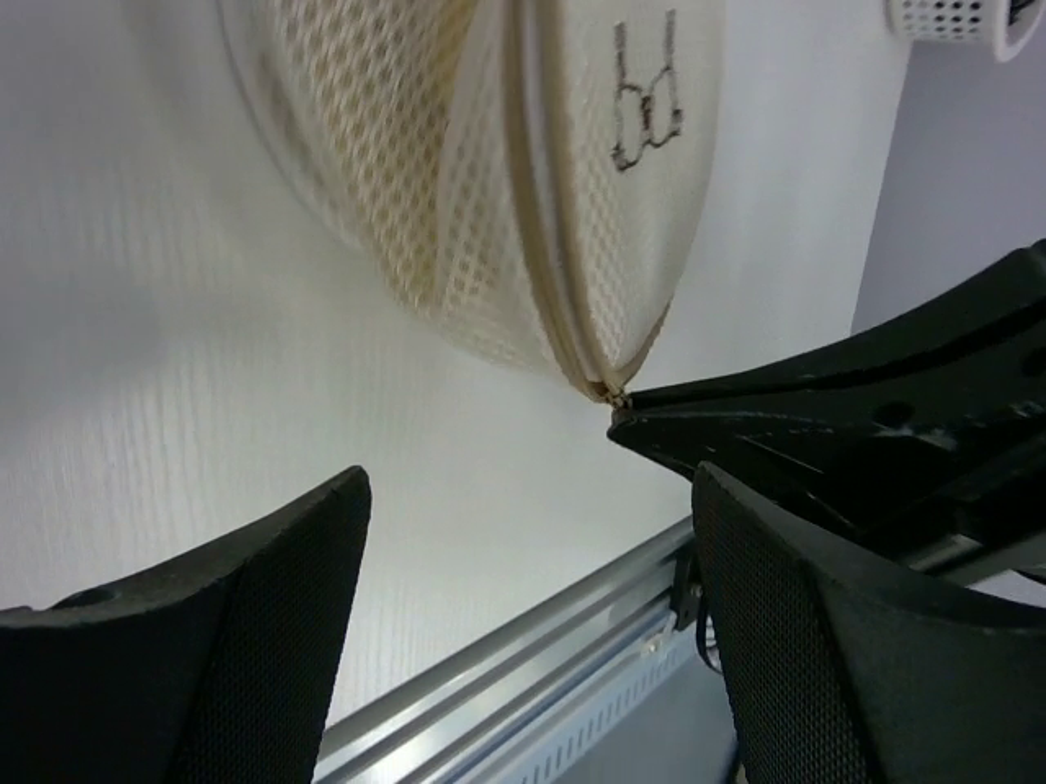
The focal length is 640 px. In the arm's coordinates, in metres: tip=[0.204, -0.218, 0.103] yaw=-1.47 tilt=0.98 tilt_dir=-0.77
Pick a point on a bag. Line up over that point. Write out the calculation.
Bag: at (510, 151)
Where the gripper would land: (305, 393)
Gap right in the image ≈ 0.009 m
Gap up in the image ≈ 0.071 m
Image right, in the arm's axes = (cos(yaw), sin(yaw)) = (cos(-1.47), sin(-1.47)) = (0.101, -0.995)
Image up, in the arm's axes = (-sin(yaw), cos(yaw)) = (0.995, 0.101)
Move = gap right × image right + gap up × image up = 0.009 × (0.101, -0.995) + 0.071 × (0.995, 0.101) = (0.072, -0.002) m
Goal = tip + move = (0.204, -0.218) + (0.072, -0.002) = (0.276, -0.220) m
Length of the move = √(0.072² + (-0.002)²) = 0.072 m
Lined up before moving (within 0.02 m)? 0.072 ≥ 0.02, so no
